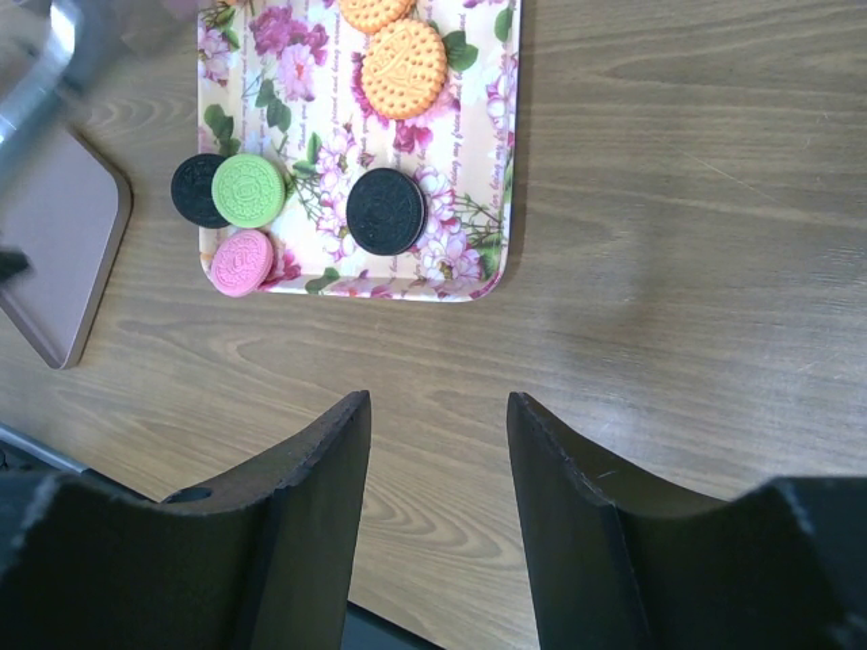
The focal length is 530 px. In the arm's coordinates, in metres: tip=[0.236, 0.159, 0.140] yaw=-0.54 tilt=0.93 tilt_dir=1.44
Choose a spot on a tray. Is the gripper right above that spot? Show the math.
Tray: at (281, 98)
Going straight down, the gripper lands at: (560, 347)
Gap right in the picture ≈ -0.169 m
Gap up in the picture ≈ 0.147 m
Picture right, in the arm's axes = (cos(yaw), sin(yaw)) = (cos(-0.54), sin(-0.54)) = (0.858, -0.514)
Picture up, in the arm's axes = (-sin(yaw), cos(yaw)) = (0.514, 0.858)
Move = gap right · picture right + gap up · picture up = -0.169 · (0.858, -0.514) + 0.147 · (0.514, 0.858) = (-0.069, 0.213) m
New position = tip + move = (0.236, 0.159) + (-0.069, 0.213) = (0.167, 0.372) m
Distance to move = √((-0.069)² + 0.213²) = 0.224 m
Lined up (within 0.02 m)? 0.224 ≥ 0.02, so no
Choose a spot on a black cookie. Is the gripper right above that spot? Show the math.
Black cookie: at (386, 206)
Going straight down, the gripper lands at: (560, 347)
Gap right in the picture ≈ -0.087 m
Gap up in the picture ≈ 0.073 m
Picture right, in the arm's axes = (cos(yaw), sin(yaw)) = (cos(-0.54), sin(-0.54)) = (0.858, -0.514)
Picture up, in the arm's axes = (-sin(yaw), cos(yaw)) = (0.514, 0.858)
Move = gap right · picture right + gap up · picture up = -0.087 · (0.858, -0.514) + 0.073 · (0.514, 0.858) = (-0.037, 0.107) m
New position = tip + move = (0.236, 0.159) + (-0.037, 0.107) = (0.199, 0.266) m
Distance to move = √((-0.037)² + 0.107²) = 0.113 m
Lined up (within 0.02 m)? 0.113 ≥ 0.02, so no
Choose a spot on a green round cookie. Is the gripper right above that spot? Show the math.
Green round cookie: at (248, 188)
Going straight down, the gripper lands at: (560, 347)
Gap right in the picture ≈ -0.183 m
Gap up in the picture ≈ 0.092 m
Picture right, in the arm's axes = (cos(yaw), sin(yaw)) = (cos(-0.54), sin(-0.54)) = (0.858, -0.514)
Picture up, in the arm's axes = (-sin(yaw), cos(yaw)) = (0.514, 0.858)
Move = gap right · picture right + gap up · picture up = -0.183 · (0.858, -0.514) + 0.092 · (0.514, 0.858) = (-0.110, 0.173) m
New position = tip + move = (0.236, 0.159) + (-0.110, 0.173) = (0.126, 0.332) m
Distance to move = √((-0.110)² + 0.173²) = 0.205 m
Lined up (within 0.02 m)? 0.205 ≥ 0.02, so no
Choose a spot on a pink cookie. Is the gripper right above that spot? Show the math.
Pink cookie: at (241, 263)
Going straight down, the gripper lands at: (560, 347)
Gap right in the picture ≈ -0.192 m
Gap up in the picture ≈ 0.047 m
Picture right, in the arm's axes = (cos(yaw), sin(yaw)) = (cos(-0.54), sin(-0.54)) = (0.858, -0.514)
Picture up, in the arm's axes = (-sin(yaw), cos(yaw)) = (0.514, 0.858)
Move = gap right · picture right + gap up · picture up = -0.192 · (0.858, -0.514) + 0.047 · (0.514, 0.858) = (-0.141, 0.139) m
New position = tip + move = (0.236, 0.159) + (-0.141, 0.139) = (0.095, 0.298) m
Distance to move = √((-0.141)² + 0.139²) = 0.198 m
Lined up (within 0.02 m)? 0.198 ≥ 0.02, so no
